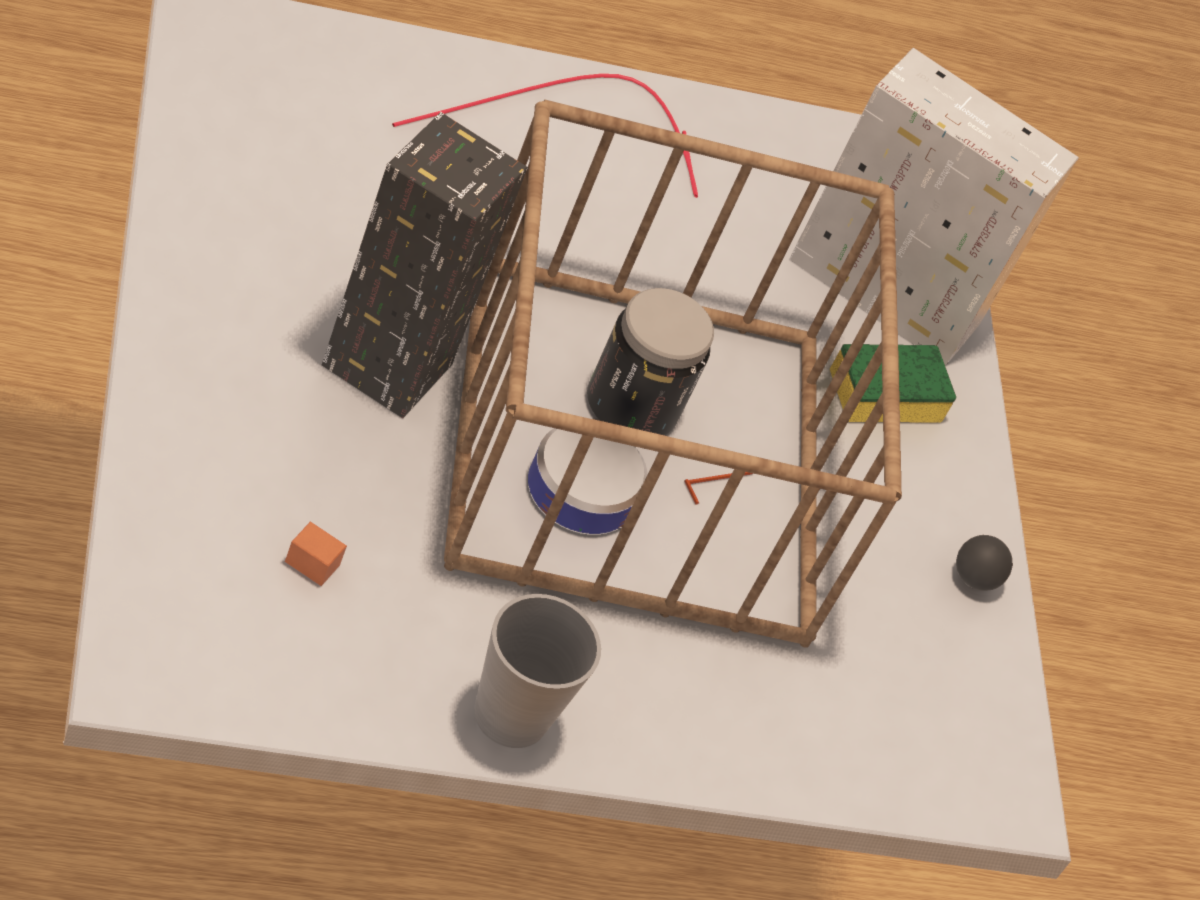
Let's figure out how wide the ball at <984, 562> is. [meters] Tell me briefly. Close to 0.04m.
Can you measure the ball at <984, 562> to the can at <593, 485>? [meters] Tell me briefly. roughly 0.31m
